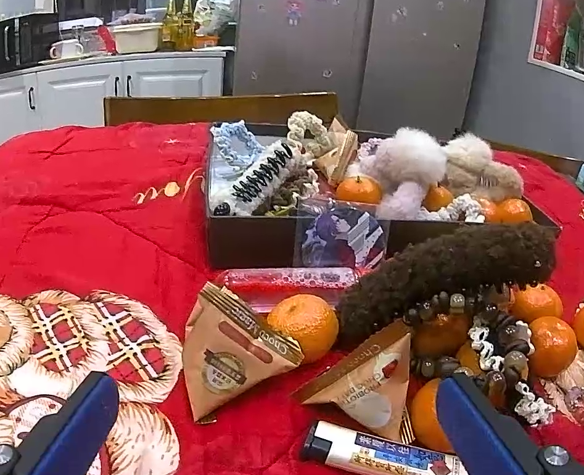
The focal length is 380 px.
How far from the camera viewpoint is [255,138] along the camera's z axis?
409 mm

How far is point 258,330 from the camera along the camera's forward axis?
0.167m

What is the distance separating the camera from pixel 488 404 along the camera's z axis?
0.084 meters

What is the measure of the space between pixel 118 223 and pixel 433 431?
268 mm

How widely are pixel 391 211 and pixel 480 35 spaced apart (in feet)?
4.457

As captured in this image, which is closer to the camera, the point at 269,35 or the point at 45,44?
the point at 269,35

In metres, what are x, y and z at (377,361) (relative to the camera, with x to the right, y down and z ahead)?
(0.037, 0.052, 0.153)

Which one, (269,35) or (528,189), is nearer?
(528,189)

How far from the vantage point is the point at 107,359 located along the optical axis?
0.563ft

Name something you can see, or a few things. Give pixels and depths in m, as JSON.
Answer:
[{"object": "lighter", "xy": [391, 459], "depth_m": 0.136}, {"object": "red blanket", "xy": [60, 223], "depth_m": 0.272}]

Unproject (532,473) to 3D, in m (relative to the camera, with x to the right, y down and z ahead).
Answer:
(0.051, 0.048, 0.056)

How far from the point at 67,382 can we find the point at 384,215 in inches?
9.55

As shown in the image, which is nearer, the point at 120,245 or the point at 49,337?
the point at 49,337

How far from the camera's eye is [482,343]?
0.501 feet

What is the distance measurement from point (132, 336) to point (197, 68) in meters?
1.564

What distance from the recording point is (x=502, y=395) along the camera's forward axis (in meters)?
0.138

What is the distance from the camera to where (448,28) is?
3.812 feet

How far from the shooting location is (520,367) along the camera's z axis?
0.134 m
